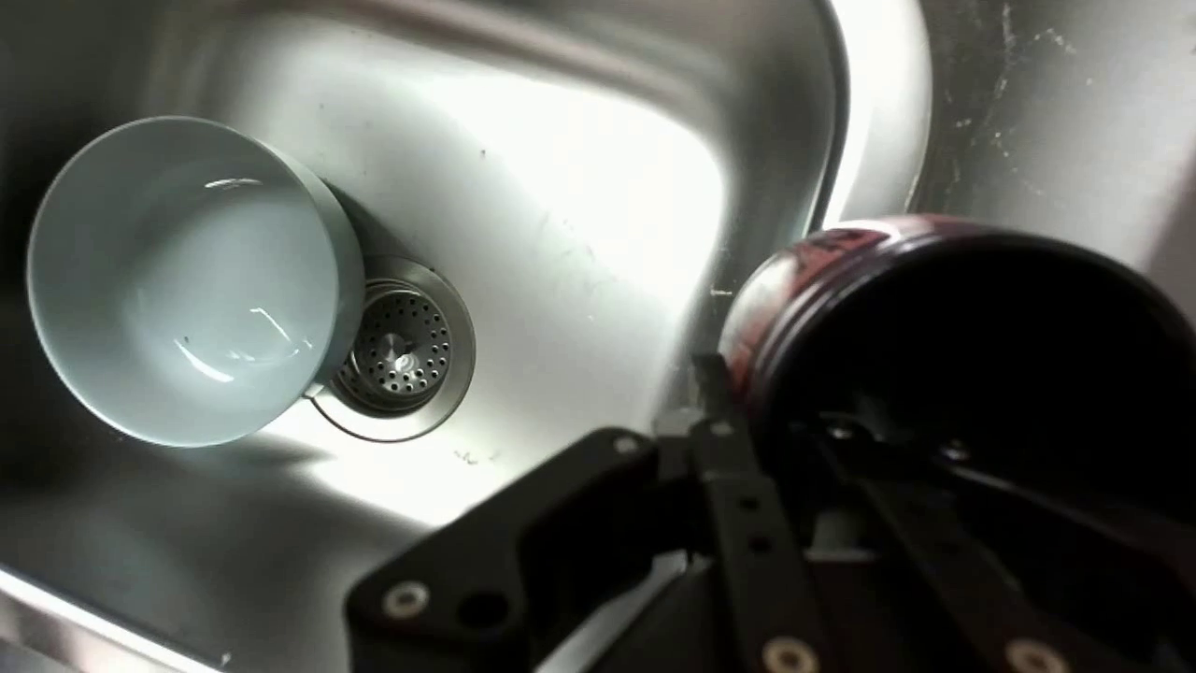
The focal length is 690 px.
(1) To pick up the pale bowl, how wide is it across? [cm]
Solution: approx. 17.8 centimetres
